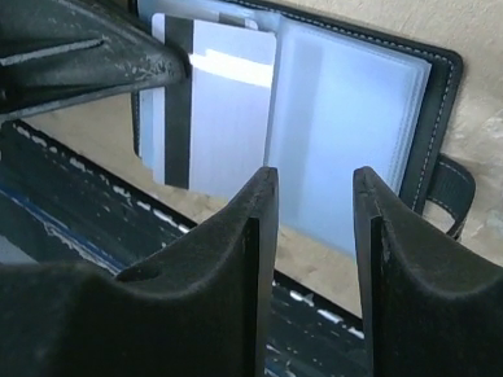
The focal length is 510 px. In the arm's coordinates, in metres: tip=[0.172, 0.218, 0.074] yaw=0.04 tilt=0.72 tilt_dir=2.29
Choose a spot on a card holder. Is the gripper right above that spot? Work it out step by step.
Card holder: at (386, 61)
Going straight down, the gripper lands at: (387, 119)
Gap right in the image: about -0.001 m
Gap up in the image: about 0.023 m
Image right, in the arm's axes = (cos(yaw), sin(yaw)) = (cos(0.04), sin(0.04)) = (0.999, 0.040)
Image up, in the arm's axes = (-sin(yaw), cos(yaw)) = (-0.040, 0.999)
Move = gap right * image right + gap up * image up = -0.001 * (0.999, 0.040) + 0.023 * (-0.040, 0.999) = (-0.002, 0.023) m
New position = tip + move = (0.172, 0.218) + (-0.002, 0.023) = (0.170, 0.241) m
Distance to move = sqrt((-0.002)^2 + 0.023^2) = 0.023 m
Lined up (within 0.02 m)? 0.023 >= 0.02, so no
